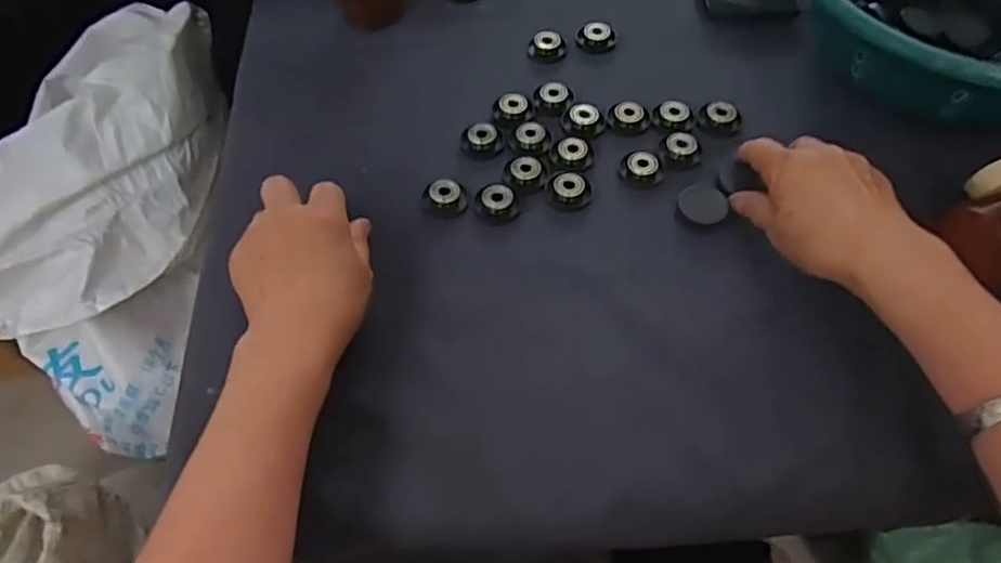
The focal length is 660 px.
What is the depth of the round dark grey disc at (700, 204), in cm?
44.8
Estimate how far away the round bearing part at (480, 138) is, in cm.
50.1
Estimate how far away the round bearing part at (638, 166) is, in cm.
47.3
